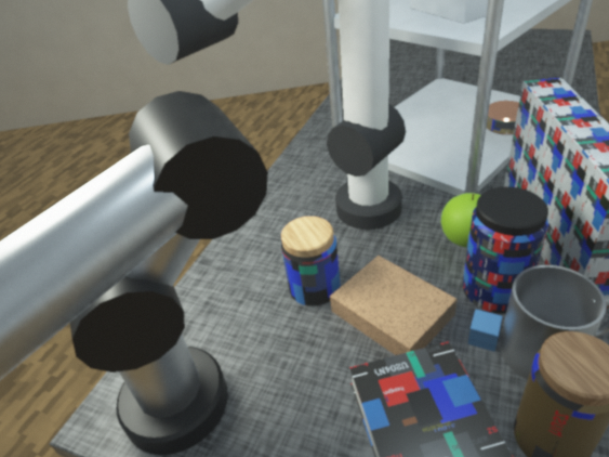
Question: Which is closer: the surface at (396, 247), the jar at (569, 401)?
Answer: jar at (569, 401)

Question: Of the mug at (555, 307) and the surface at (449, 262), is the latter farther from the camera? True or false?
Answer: True.

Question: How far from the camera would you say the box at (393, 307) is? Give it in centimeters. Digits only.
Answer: 60.8

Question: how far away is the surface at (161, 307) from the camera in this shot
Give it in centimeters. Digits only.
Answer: 41.7

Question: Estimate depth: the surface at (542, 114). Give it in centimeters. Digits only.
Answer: 64.2

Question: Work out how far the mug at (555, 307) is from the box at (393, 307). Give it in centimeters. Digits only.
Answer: 19.2

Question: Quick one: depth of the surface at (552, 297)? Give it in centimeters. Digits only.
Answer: 56.7

